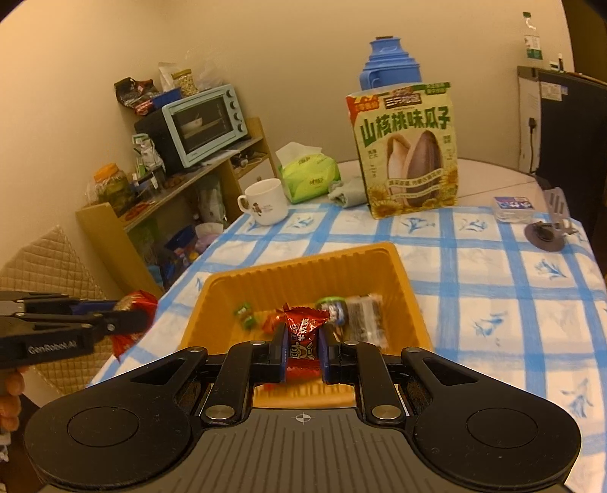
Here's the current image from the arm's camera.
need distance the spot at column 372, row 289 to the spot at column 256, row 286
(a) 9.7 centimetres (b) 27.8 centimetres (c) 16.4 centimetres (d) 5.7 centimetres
(c)

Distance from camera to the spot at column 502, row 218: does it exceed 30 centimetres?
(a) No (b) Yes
(b)

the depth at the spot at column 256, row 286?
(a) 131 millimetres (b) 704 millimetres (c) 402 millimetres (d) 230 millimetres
(c)

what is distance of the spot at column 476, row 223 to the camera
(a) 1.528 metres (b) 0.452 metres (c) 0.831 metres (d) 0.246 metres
(b)

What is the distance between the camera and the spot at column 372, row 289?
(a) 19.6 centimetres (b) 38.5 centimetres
(b)

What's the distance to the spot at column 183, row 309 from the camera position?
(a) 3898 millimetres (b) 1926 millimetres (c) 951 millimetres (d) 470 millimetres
(d)

